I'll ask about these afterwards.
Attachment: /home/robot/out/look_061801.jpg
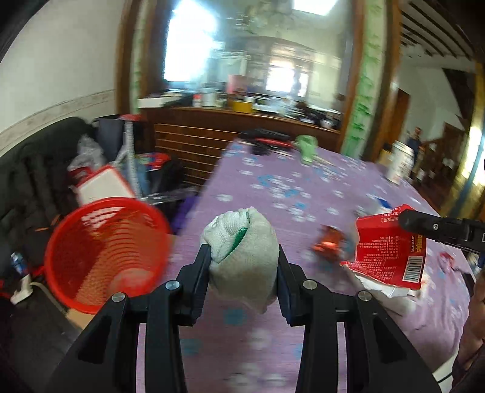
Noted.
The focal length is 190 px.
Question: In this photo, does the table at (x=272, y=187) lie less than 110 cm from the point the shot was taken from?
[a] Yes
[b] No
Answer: a

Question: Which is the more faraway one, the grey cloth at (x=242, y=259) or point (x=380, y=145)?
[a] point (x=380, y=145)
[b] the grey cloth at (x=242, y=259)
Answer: a

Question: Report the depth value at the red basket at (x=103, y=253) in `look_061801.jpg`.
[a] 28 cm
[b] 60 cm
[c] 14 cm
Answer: a

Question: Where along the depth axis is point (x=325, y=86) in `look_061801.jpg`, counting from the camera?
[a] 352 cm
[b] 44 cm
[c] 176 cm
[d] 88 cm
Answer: d

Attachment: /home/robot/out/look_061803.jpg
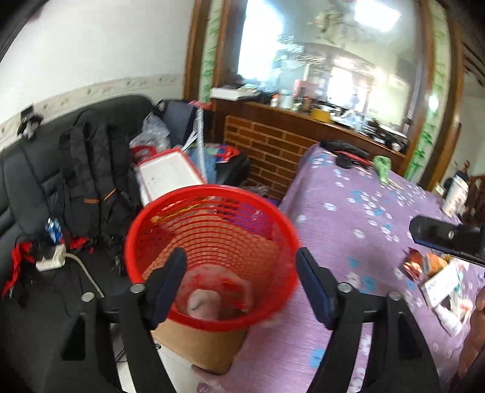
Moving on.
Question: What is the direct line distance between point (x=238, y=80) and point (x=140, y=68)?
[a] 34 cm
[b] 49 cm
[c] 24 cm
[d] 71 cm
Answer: d

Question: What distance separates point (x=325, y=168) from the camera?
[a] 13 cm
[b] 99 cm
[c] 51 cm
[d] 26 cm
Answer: c

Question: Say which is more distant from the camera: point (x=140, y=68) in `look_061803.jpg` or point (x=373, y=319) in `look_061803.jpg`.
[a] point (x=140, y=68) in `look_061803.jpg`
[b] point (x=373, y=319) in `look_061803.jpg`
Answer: a

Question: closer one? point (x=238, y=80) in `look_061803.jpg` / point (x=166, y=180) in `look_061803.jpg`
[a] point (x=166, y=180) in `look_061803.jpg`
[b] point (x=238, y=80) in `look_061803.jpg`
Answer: a

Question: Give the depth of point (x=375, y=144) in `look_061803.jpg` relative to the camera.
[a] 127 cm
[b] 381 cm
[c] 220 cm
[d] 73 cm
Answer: d

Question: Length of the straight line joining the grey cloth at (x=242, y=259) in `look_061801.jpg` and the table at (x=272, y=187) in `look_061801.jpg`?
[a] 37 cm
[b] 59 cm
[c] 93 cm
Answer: a

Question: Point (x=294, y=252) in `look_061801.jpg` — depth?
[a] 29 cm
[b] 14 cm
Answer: a

